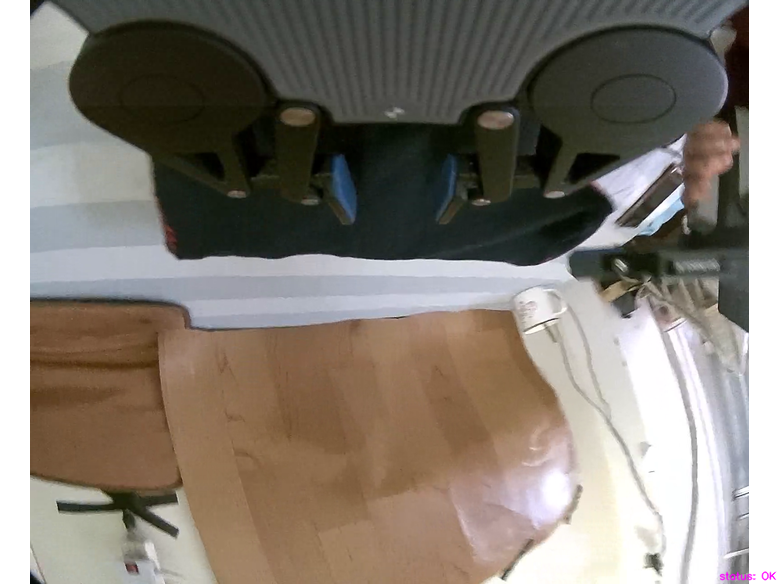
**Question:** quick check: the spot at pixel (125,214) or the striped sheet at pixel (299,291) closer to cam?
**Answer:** Looking at the spot at pixel (125,214) and the striped sheet at pixel (299,291), what sits nearer the lens is the spot at pixel (125,214).

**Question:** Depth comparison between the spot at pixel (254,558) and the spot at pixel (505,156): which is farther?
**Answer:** Given the spot at pixel (254,558) and the spot at pixel (505,156), the farther one from the lens is the spot at pixel (254,558).

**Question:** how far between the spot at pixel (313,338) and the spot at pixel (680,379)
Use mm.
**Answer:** The Euclidean distance from the spot at pixel (313,338) to the spot at pixel (680,379) measures 1141 mm.

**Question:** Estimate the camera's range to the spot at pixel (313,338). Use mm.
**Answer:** The spot at pixel (313,338) is at a depth of 570 mm.

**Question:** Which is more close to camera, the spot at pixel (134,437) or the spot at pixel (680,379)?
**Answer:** From the camera's viewpoint, the closer of the spot at pixel (134,437) and the spot at pixel (680,379) is the spot at pixel (134,437).

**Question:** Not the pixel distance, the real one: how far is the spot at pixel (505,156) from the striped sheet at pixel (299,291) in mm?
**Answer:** Straight-line distance, the spot at pixel (505,156) to the striped sheet at pixel (299,291): 361 mm.

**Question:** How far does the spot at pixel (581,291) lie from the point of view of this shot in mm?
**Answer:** The camera's distance to the spot at pixel (581,291) comes out to 848 mm.

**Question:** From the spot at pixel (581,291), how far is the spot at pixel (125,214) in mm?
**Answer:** The real-world distance between the spot at pixel (581,291) and the spot at pixel (125,214) is approximately 984 mm.

